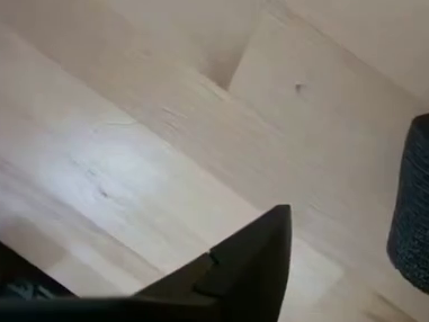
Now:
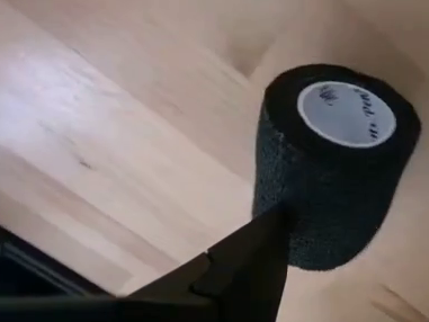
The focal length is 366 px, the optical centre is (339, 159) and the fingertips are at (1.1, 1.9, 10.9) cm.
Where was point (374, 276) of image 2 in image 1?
[368, 285]
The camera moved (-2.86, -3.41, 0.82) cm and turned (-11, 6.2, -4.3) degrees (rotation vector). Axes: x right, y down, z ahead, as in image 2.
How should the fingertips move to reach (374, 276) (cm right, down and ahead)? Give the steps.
Match in image 1: (368, 285)
Lens distortion: small
Corrected for the turn = (368, 285) rotated by (11, -6.2, 4.3) degrees = (321, 211)
Shift in y = 211 − 276 = -65 px
Pixels from centre = 211 − 159 = 52 px
Depth = (focal length × move down − pixels from centre × move ahead) ÷ shift = (366 × (-3.41) − 52 × 0.82) ÷ (-65) = (-1248.06 − 42.64) ÷ (-65) = -1290.7 ÷ (-65) = 19.9 cm
Right of the camera = (x − centre x) × depth ÷ focal length = (374 − 339) × 19.9 ÷ 366 = 1.9 cm
Down from the camera = (y − centre y) × depth ÷ focal length = (276 − 159) × 19.9 ÷ 366 = 6.4 cm
From the fingertips = (right, down, depth) − fingertips = (1.9, 6.4, 19.9) − (1.1, 1.9, 10.9) = (0.8, 4.5, 9.0) cm
Would the fingertips close on that exact spot? no
